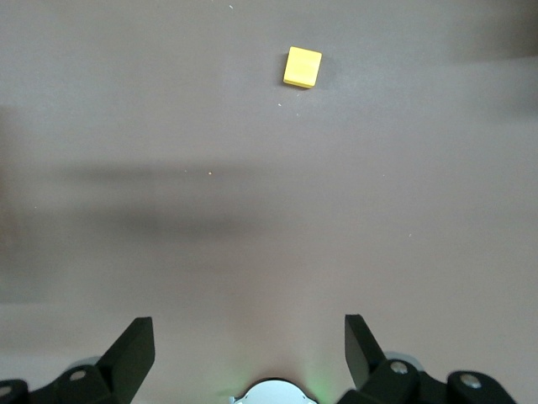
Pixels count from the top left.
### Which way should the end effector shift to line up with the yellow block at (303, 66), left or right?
right

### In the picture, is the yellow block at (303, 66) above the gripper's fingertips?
yes

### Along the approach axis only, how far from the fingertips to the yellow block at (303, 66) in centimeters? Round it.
37

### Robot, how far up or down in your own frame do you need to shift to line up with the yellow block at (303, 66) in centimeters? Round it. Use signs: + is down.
-23

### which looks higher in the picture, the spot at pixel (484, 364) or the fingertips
the fingertips

